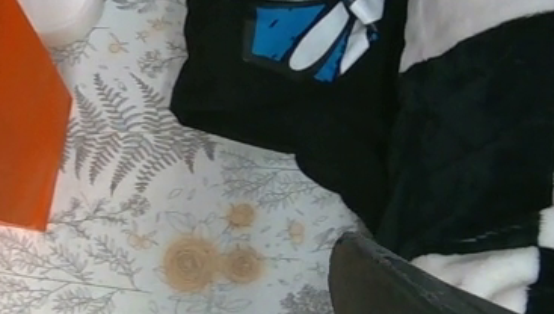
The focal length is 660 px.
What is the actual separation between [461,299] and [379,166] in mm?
401

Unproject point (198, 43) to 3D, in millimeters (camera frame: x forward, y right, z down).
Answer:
(506, -62, -88)

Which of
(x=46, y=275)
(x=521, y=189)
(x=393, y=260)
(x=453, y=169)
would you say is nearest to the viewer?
(x=393, y=260)

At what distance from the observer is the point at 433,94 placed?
1.509 ft

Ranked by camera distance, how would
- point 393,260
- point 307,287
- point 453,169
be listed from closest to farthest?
point 393,260 → point 453,169 → point 307,287

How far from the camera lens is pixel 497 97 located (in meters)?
0.412

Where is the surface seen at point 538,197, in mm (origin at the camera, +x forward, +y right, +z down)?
(381, 137, 22)

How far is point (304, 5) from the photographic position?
52.2 cm

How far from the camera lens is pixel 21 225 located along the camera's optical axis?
16.22 inches

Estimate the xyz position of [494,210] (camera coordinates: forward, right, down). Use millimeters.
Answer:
(390, 118, 30)

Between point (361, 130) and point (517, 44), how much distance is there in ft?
0.450

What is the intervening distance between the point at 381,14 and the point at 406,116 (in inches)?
3.90

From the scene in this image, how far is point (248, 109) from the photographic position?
1.659 ft

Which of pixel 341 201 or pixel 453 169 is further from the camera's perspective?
pixel 341 201

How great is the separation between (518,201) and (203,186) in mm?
236

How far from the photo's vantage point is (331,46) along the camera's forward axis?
544 mm

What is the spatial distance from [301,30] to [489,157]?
0.610 feet

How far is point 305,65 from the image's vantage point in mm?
524

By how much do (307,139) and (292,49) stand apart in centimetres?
7.1

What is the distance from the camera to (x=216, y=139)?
0.534 meters

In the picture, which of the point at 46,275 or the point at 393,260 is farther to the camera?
the point at 46,275

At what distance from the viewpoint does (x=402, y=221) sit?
1.472 feet

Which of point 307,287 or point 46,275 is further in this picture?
point 307,287
